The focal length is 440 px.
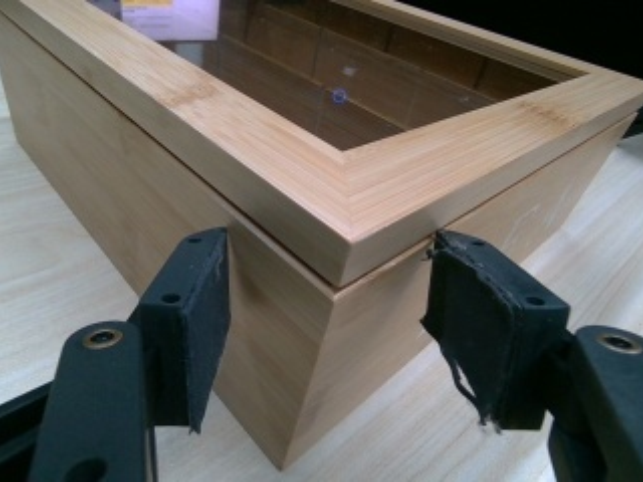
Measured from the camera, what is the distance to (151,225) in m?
0.126

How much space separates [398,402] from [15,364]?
12.9 cm

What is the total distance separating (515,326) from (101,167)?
5.47 inches

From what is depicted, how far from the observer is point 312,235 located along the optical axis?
2.90 inches

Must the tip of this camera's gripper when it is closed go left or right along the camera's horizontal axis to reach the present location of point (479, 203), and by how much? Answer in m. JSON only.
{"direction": "right", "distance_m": 0.035}

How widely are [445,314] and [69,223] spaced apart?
0.175m

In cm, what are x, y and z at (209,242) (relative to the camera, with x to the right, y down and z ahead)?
(-2.2, 0.0, 8.5)

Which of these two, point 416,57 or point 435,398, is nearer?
point 435,398

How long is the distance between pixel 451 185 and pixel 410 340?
0.224 ft

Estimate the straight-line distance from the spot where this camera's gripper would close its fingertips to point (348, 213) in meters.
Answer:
0.042

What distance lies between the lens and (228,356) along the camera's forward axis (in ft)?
0.379

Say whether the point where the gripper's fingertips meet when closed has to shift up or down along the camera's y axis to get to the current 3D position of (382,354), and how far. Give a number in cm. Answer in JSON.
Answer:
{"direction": "down", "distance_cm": 2.4}

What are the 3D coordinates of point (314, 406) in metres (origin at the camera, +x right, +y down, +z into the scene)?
(-0.002, 0.041, 0.107)

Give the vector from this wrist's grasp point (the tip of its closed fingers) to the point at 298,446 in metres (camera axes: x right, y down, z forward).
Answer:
(-0.009, 0.051, 0.009)

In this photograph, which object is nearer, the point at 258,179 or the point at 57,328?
the point at 258,179

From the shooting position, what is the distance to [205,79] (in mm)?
110

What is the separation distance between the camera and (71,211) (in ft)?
0.647

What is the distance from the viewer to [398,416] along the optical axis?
149mm

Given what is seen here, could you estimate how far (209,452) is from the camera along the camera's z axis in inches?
4.97

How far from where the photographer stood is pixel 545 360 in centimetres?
7.1

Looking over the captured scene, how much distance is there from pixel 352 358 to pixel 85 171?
5.11 inches

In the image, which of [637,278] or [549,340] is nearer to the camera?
[549,340]

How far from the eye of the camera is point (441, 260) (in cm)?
8.9

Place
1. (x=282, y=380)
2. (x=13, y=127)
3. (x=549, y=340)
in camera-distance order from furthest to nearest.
(x=13, y=127) → (x=282, y=380) → (x=549, y=340)

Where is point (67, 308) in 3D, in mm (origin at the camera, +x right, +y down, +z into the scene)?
(-95, 25, 156)

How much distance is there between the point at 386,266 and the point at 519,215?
99 mm

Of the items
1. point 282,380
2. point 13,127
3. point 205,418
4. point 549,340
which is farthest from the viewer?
point 13,127
